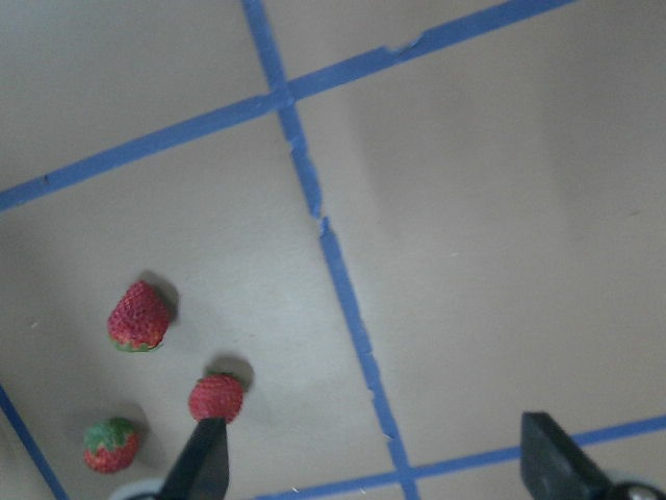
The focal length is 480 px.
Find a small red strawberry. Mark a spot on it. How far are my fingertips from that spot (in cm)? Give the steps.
Where the fingertips would meet: at (371, 425), depth: about 16.0 cm
Small red strawberry: at (137, 323), depth: about 25.4 cm
Forward = object depth - fingertip depth = 25.4 - 16.0 = 9.4 cm
Right of the fingertips: about -11.6 cm
Down from the fingertips: about -2.0 cm
Straight-line distance = sqrt(forward^2 + right^2 + down^2) = sqrt(9.4^2 + (-11.6)^2 + (-2.0)^2) = 15.1 cm
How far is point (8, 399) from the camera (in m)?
0.31
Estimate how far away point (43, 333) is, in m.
0.29
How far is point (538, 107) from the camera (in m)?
0.23
